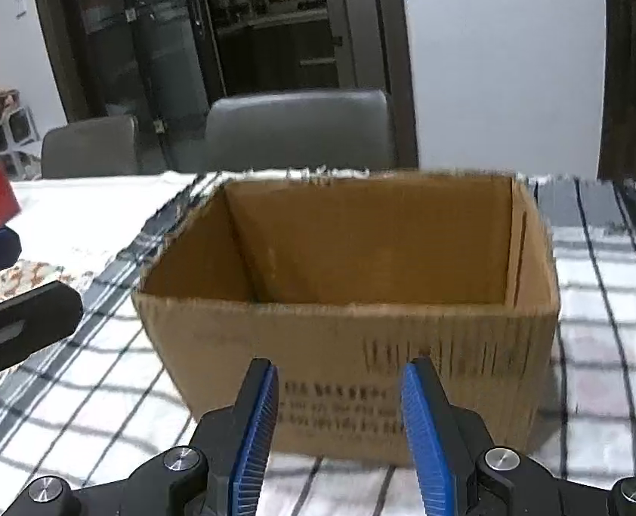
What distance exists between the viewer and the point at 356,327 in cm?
21.8

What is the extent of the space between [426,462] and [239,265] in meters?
0.32

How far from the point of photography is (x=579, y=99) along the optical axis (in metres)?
1.16

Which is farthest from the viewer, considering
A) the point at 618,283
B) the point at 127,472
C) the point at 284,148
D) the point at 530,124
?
the point at 530,124

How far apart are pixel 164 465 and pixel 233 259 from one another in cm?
31.1

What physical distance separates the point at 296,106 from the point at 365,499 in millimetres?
646

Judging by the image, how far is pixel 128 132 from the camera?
0.88 m

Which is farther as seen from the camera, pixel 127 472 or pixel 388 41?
pixel 388 41

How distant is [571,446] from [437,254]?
0.589ft

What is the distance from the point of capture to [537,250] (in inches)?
9.51

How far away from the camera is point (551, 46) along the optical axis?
1.10 m

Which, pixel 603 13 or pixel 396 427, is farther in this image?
pixel 603 13

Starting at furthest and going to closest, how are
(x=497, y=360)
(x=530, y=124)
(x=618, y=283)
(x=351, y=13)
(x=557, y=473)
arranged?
(x=351, y=13)
(x=530, y=124)
(x=618, y=283)
(x=557, y=473)
(x=497, y=360)

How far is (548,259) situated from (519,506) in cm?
18.3

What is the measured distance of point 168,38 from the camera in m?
1.62

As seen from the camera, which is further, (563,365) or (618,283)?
(618,283)

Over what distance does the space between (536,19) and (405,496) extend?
4.167 ft

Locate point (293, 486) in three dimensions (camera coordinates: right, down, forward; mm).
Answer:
(-18, 159, 298)

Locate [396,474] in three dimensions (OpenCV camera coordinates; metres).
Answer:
(0.052, 0.149, 0.293)

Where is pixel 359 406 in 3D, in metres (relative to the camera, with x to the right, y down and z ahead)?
(0.023, 0.085, 0.258)

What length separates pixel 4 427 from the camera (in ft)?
1.21

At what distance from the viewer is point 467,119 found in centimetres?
132.9

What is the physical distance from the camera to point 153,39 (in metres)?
1.64
